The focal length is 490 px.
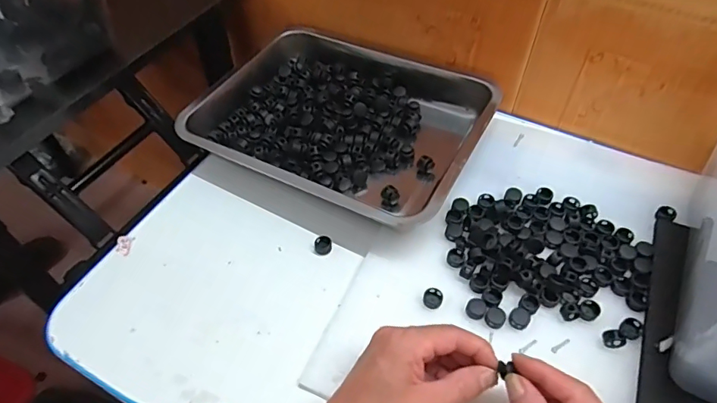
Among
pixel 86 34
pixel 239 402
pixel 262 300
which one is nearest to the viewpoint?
pixel 239 402

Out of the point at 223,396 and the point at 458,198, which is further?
the point at 458,198

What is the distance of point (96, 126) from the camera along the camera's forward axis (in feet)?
4.720

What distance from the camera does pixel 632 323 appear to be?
1.390 feet

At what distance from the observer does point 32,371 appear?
3.612ft

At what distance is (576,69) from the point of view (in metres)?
0.532

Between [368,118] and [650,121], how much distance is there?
0.312 metres

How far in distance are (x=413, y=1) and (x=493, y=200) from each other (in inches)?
10.01

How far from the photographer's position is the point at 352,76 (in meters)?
0.617

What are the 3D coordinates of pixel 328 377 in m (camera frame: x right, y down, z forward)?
(-0.025, 0.147, 0.405)

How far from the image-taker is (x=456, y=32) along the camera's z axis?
1.874ft

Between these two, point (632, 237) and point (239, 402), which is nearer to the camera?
point (239, 402)

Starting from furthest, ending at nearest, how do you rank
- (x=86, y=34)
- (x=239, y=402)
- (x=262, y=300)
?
(x=86, y=34), (x=262, y=300), (x=239, y=402)

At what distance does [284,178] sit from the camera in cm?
51.9

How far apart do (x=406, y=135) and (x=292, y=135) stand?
134 millimetres

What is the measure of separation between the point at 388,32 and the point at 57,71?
14.90 inches

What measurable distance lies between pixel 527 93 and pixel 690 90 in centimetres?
16.3

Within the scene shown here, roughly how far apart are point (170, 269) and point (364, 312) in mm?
198

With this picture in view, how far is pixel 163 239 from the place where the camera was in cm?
50.2

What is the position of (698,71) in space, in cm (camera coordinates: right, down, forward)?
(33.5, -12.8, 47.9)

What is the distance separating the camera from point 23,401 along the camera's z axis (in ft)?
3.341

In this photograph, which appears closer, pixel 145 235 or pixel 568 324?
pixel 568 324

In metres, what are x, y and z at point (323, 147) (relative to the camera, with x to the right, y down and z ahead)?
(-0.039, -0.060, 0.540)
